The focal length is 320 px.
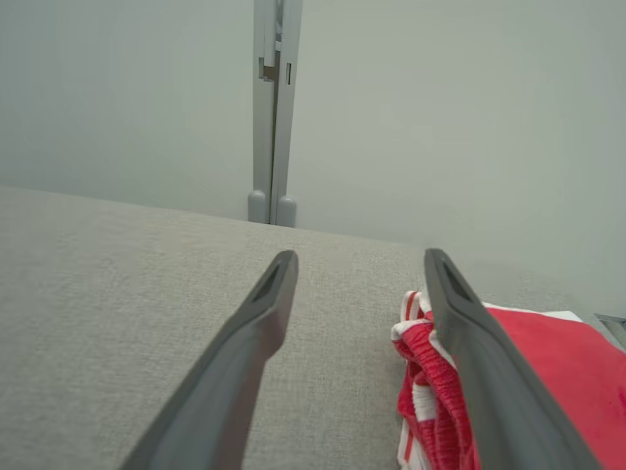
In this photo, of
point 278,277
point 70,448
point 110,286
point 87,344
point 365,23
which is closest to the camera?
point 278,277

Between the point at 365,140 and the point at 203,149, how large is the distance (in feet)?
1.093

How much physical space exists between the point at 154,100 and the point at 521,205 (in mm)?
786

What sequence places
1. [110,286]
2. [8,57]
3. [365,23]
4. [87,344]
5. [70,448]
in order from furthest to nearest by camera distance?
[8,57]
[365,23]
[110,286]
[87,344]
[70,448]

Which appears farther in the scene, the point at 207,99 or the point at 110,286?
the point at 207,99

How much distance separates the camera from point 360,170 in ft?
2.179

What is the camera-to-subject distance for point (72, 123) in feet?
2.233

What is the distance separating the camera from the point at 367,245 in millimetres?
376

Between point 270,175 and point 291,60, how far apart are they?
0.229m

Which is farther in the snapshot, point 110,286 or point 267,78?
point 267,78

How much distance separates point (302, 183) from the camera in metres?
0.697

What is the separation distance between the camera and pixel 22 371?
20.1 centimetres

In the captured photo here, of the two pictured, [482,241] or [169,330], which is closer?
[169,330]

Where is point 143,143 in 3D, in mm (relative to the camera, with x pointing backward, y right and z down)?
(-689, -345, -186)

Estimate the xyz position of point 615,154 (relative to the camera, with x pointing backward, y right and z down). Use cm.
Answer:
(-57.5, 61.4, -16.5)

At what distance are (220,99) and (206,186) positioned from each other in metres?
0.191

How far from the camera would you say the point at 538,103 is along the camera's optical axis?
0.549 meters

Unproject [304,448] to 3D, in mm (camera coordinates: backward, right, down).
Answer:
(-182, -5, 122)

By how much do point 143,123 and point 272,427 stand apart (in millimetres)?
658

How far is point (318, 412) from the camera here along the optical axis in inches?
7.88

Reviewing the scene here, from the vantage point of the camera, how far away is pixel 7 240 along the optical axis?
0.985 feet

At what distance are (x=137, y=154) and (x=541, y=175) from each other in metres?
0.846

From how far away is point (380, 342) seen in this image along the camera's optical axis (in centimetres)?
25.1
